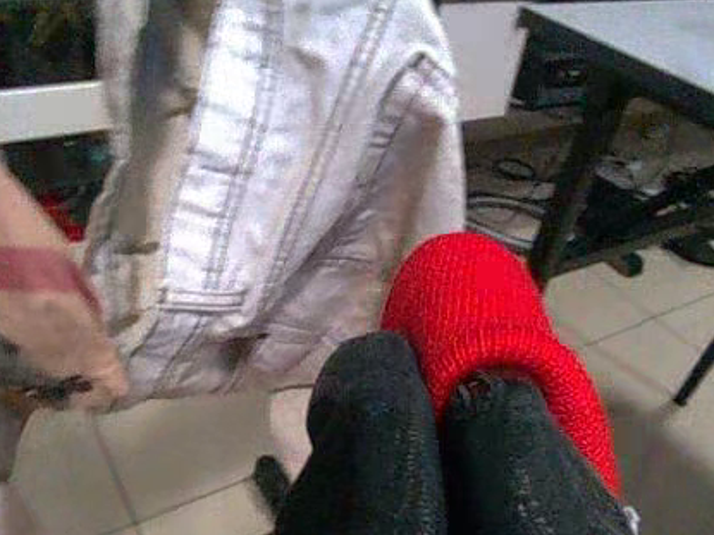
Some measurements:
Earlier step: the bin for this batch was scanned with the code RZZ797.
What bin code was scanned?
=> RZZ797
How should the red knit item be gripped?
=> Gently, without snagging the yarn
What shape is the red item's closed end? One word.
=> Rounded
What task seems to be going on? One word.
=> Sorting
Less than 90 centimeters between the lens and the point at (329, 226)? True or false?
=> True
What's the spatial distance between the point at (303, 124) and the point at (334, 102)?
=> 2.1 centimeters
